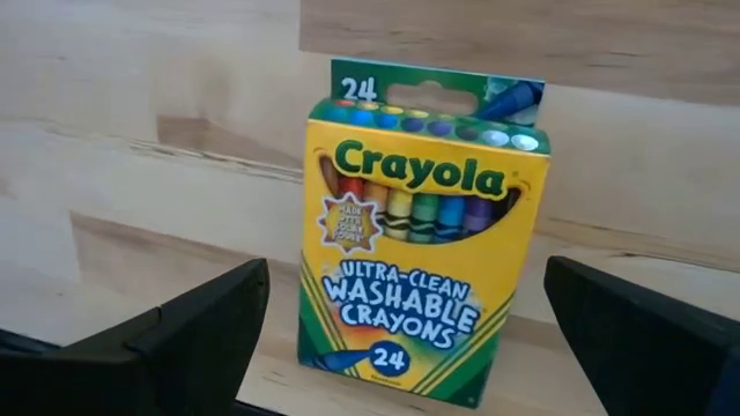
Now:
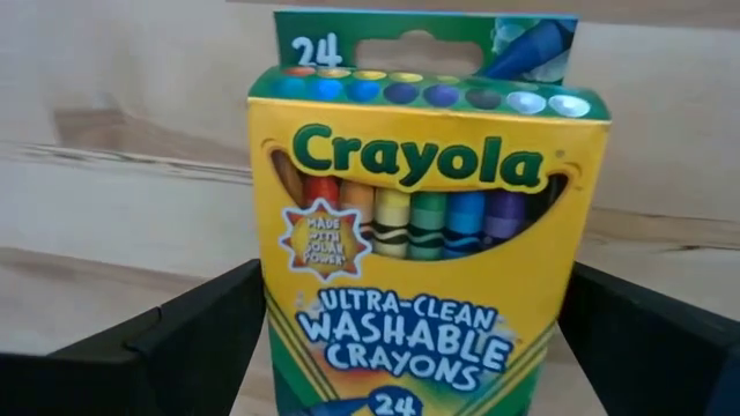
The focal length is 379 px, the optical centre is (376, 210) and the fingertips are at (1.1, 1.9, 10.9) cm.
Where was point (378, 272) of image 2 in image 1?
[386, 249]
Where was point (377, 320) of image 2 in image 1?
[382, 287]
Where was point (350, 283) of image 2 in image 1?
[365, 257]
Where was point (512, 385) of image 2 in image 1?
[478, 345]
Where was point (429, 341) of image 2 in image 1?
[419, 306]
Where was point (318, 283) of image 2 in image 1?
[341, 255]
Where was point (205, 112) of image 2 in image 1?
[272, 126]
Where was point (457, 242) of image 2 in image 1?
[444, 231]
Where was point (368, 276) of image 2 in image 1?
[378, 252]
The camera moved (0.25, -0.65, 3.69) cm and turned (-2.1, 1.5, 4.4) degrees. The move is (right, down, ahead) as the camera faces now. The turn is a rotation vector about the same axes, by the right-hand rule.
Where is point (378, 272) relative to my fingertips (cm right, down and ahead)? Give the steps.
Same point in image 1: (386, 249)
Lens distortion: small
Corrected for the turn = (386, 249) rotated by (2.1, -1.5, -4.4) degrees = (378, 235)
Disparity in y = 235 − 272 = -37 px
Pixels from centre = 235 − 210 = 25 px
Depth = (focal length × move down − pixels from centre × move ahead) ÷ disparity = (379 × (-0.65) − 25 × 3.69) ÷ (-37) = (-246.35 − 92.25) ÷ (-37) = -338.6 ÷ (-37) = 9.2 cm
Right of the camera = (x − centre x) × depth ÷ focal length = (378 − 376) × 9.2 ÷ 379 = 0.0 cm
Down from the camera = (y − centre y) × depth ÷ focal length = (272 − 210) × 9.2 ÷ 379 = 1.5 cm
Offset = (right, down, depth) − fingertips = (0.0, 1.5, 9.2) − (1.1, 1.9, 10.9) = (-1.1, -0.4, -1.7) cm
Between the fingers? yes
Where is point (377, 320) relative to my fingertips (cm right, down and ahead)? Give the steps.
Same point in image 1: (382, 287)
Lens distortion: small
Corrected for the turn = (382, 287) rotated by (2.1, -1.5, -4.4) degrees = (377, 272)
Disparity in y = 272 − 320 = -48 px
Pixels from centre = 272 − 210 = 62 px
Depth = (focal length × move down − pixels from centre × move ahead) ÷ disparity = (379 × (-0.65) − 62 × 3.69) ÷ (-48) = (-246.35 − 228.78) ÷ (-48) = -475.13 ÷ (-48) = 9.9 cm
Right of the camera = (x − centre x) × depth ÷ focal length = (377 − 376) × 9.9 ÷ 379 = 0.0 cm
Down from the camera = (y − centre y) × depth ÷ focal length = (320 − 210) × 9.9 ÷ 379 = 2.9 cm
Offset = (right, down, depth) − fingertips = (0.0, 2.9, 9.9) − (1.1, 1.9, 10.9) = (-1.1, 1.0, -1.0) cm
Between the fingers? yes
